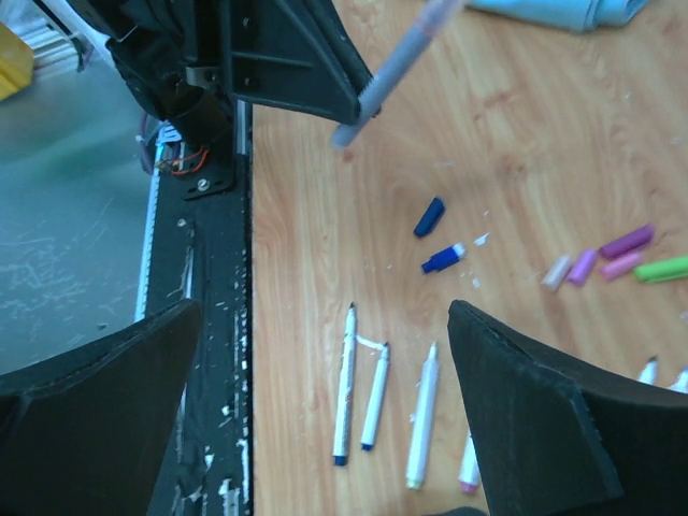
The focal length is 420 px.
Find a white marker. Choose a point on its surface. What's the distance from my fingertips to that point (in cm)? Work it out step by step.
Where the fingertips would meet: pixel (322, 310), depth ≈ 14.9 cm
White marker: pixel (431, 368), depth ≈ 33.7 cm
Forward = object depth - fingertip depth = 33.7 - 14.9 = 18.8 cm
Right of the fingertips ≈ 8.0 cm
Down from the fingertips ≈ 7.2 cm
Distance = sqrt(forward^2 + right^2 + down^2) = sqrt(18.8^2 + 8.0^2 + 7.2^2) = 21.7 cm
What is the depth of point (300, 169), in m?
0.47
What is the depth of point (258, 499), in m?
0.34
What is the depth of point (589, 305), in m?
0.33
